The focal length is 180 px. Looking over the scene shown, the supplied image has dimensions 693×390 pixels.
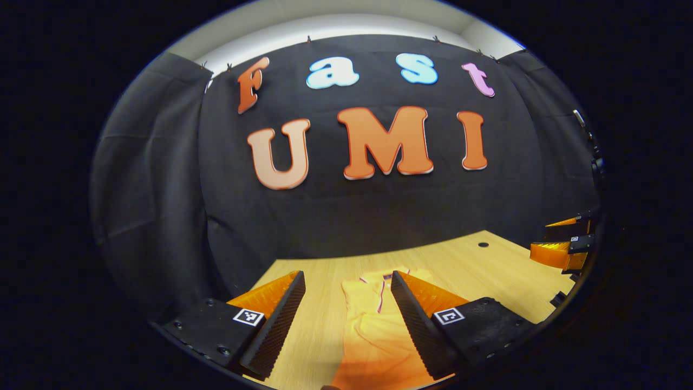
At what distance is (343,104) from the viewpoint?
63.5 centimetres

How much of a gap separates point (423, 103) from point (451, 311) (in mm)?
843

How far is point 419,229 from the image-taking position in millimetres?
746

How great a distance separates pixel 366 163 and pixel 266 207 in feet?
1.61

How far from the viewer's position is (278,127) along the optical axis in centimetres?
65.5

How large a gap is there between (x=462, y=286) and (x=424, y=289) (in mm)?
493

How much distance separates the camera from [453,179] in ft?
2.23

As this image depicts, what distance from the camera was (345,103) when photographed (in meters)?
0.63

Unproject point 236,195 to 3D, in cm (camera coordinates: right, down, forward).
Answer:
(-52.1, -2.3, 70.0)

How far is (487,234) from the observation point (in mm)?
678

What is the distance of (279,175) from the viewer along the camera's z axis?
69.5 cm

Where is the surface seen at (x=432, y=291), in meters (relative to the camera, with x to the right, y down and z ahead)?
(0.061, 0.075, 0.096)

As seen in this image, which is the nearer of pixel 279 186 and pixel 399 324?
pixel 399 324

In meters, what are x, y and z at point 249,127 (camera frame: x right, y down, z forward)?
(-0.455, -0.381, 0.652)

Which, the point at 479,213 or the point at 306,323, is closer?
the point at 306,323

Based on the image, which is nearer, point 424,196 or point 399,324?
point 399,324

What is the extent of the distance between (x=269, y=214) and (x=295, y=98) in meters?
0.61

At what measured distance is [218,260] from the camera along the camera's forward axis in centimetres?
67.1

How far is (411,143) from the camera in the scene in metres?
0.66

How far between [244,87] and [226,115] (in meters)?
0.20

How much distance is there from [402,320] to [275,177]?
744mm
